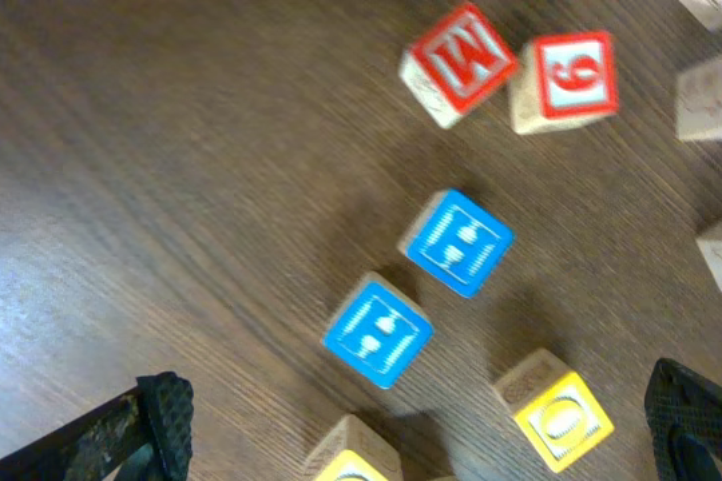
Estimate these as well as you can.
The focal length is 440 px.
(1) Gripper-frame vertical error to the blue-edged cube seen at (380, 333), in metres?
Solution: In the tool frame, the vertical correction needed to align with the blue-edged cube seen at (380, 333) is 0.028 m down.
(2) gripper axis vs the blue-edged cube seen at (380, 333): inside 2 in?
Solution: yes
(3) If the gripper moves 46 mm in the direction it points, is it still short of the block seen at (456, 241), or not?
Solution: yes
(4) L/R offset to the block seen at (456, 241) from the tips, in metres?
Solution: 0.019 m to the right to line up with the block seen at (456, 241).
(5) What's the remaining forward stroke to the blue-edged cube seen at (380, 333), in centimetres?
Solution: Approximately 5.7 cm.
